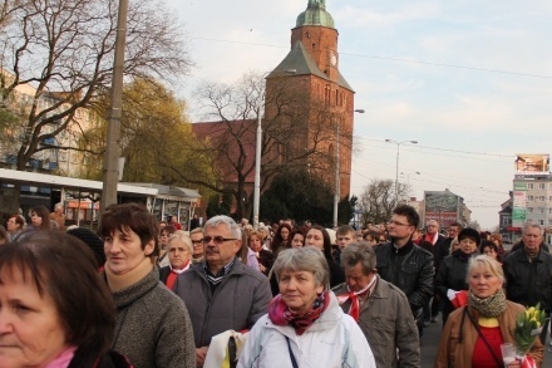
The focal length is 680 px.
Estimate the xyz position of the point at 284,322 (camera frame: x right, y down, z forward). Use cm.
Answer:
(4, 70, 346)

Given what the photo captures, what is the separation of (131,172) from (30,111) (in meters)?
12.2

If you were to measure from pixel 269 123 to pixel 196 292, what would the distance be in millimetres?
47970

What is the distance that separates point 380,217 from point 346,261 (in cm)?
6922

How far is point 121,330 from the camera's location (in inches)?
122

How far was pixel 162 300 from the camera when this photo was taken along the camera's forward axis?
3.20 meters

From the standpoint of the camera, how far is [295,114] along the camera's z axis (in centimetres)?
5243

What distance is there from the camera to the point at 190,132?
5564 cm

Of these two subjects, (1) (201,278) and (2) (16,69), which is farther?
(2) (16,69)

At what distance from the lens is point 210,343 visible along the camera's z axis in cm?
445

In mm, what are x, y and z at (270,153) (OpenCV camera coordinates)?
(-469, -2482, 56481)

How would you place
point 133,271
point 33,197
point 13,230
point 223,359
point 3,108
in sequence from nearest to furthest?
point 133,271 → point 223,359 → point 13,230 → point 33,197 → point 3,108

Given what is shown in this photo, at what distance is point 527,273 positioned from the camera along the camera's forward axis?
7633mm

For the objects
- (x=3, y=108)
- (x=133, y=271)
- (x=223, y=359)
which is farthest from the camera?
(x=3, y=108)

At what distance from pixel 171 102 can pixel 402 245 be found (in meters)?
28.8

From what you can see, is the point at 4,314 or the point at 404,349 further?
the point at 404,349

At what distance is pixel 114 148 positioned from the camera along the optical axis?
1173 cm

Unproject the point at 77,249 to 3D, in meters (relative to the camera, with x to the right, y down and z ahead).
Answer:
(-0.55, 0.18, 1.87)

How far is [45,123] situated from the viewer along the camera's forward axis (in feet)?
110

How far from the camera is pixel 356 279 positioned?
16.0ft

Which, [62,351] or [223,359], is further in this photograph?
[223,359]

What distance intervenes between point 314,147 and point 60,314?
2071 inches

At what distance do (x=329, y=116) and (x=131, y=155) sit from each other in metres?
23.0
